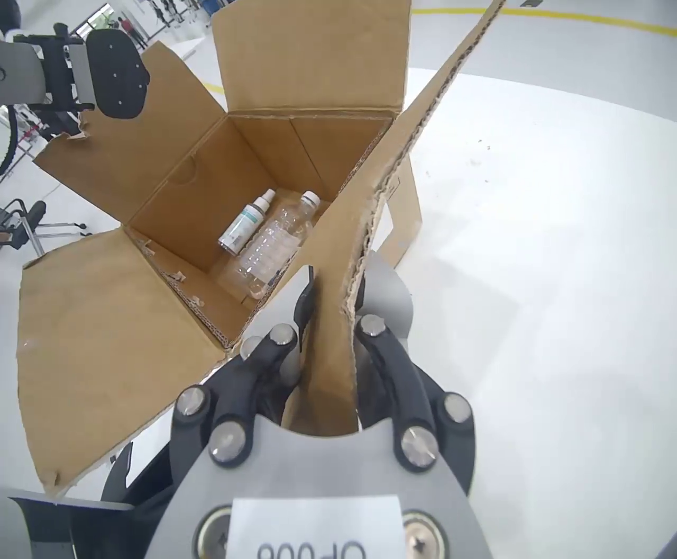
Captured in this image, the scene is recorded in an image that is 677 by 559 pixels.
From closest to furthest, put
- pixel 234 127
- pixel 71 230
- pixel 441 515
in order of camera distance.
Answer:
pixel 441 515 → pixel 234 127 → pixel 71 230

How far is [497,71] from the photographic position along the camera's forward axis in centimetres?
131.3

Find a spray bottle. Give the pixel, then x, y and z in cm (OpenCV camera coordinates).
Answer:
(246, 222), at (-13.6, -8.0, 42.2)

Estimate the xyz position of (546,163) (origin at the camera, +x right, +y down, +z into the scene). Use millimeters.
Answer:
(287, -140, 308)

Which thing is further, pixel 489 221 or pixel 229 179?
pixel 229 179

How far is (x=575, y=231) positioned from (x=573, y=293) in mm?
76

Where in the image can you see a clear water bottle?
[272, 244]

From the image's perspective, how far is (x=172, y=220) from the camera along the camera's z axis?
1.240 feet

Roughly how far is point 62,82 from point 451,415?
29.4 cm

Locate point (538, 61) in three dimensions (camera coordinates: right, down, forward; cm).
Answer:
(115.4, -114.0, 122.3)

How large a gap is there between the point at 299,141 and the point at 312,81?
0.078 meters

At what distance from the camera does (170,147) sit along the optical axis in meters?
0.341

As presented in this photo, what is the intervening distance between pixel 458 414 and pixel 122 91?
273 millimetres

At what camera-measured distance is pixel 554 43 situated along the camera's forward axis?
1.237m

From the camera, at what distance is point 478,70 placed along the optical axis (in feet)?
4.506

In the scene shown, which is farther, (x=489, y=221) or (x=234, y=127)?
(x=234, y=127)

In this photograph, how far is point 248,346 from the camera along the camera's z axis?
3.24 inches

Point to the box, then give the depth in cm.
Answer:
[174, 175], 35.6 cm

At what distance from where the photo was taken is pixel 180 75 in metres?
0.314

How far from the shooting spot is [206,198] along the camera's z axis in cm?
39.8
